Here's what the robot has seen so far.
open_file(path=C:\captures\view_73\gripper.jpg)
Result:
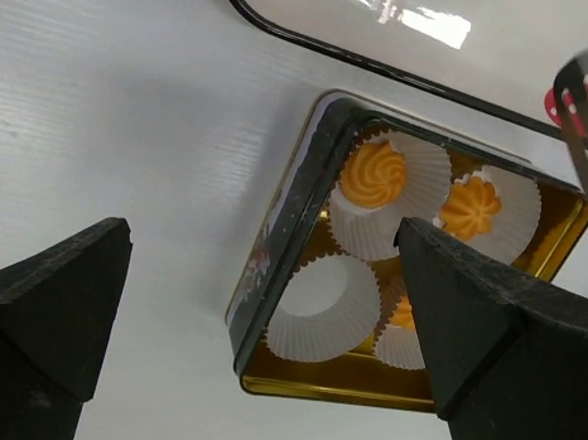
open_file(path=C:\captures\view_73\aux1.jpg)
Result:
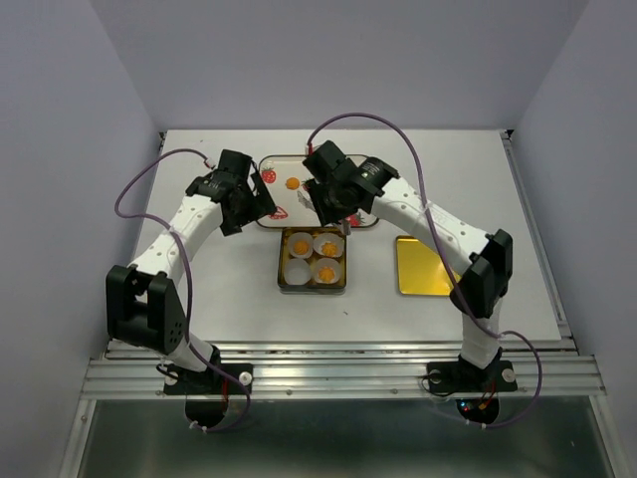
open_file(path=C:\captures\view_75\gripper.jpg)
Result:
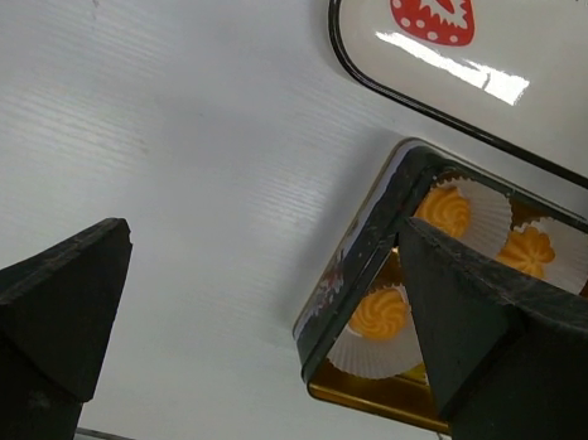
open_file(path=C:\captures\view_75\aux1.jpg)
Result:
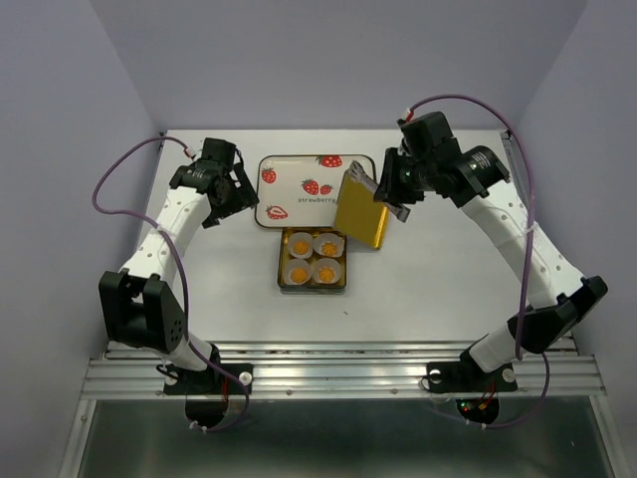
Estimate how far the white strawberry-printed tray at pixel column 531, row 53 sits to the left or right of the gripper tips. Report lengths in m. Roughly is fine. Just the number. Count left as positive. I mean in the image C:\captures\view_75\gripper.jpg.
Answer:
-0.16
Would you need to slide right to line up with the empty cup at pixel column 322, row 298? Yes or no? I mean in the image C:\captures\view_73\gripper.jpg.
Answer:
yes
